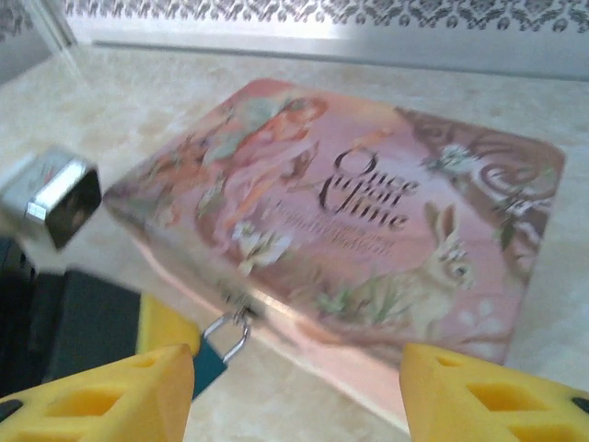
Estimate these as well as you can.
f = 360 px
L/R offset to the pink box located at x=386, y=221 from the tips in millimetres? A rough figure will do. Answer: Roughly 50 mm to the right for the pink box located at x=386, y=221.
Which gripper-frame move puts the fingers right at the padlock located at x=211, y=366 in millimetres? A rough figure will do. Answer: Shift 43 mm to the left, 74 mm down and 66 mm forward.
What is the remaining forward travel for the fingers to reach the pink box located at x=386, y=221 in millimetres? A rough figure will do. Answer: The pink box located at x=386, y=221 is 109 mm ahead.
